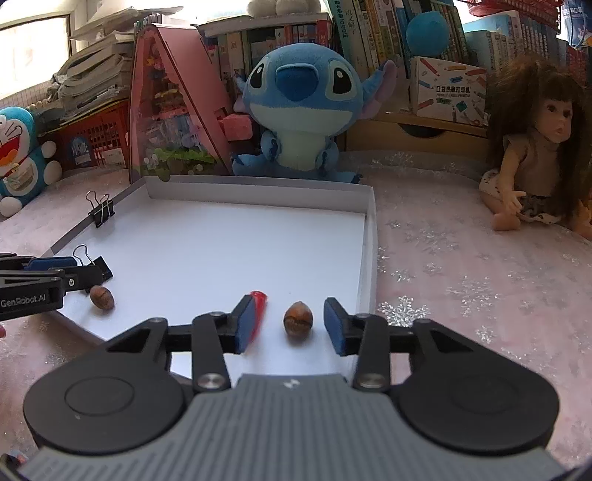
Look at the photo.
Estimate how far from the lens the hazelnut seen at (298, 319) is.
Close to 168 millimeters.
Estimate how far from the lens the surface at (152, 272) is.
Close to 227 millimeters.
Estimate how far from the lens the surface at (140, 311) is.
Close to 189 millimeters.
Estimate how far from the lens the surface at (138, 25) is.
Close to 321 millimeters.
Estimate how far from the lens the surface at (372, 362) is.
Close to 64 millimeters.
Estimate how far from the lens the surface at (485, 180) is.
Close to 303 millimeters.
